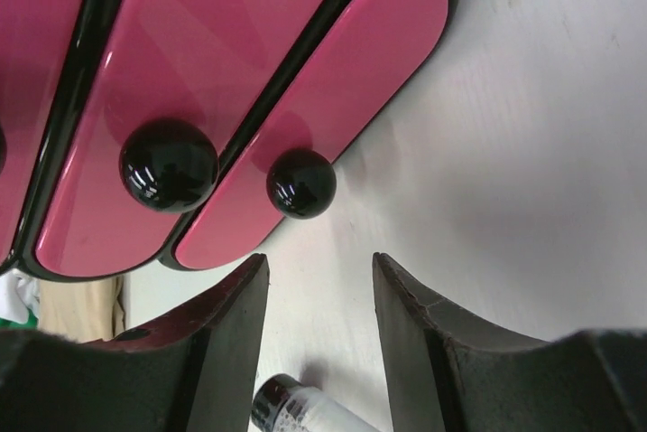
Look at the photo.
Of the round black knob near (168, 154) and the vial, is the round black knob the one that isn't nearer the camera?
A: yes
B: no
B

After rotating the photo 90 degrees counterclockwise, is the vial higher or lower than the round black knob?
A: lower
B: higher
B

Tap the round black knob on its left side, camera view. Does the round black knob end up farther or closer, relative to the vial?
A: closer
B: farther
A

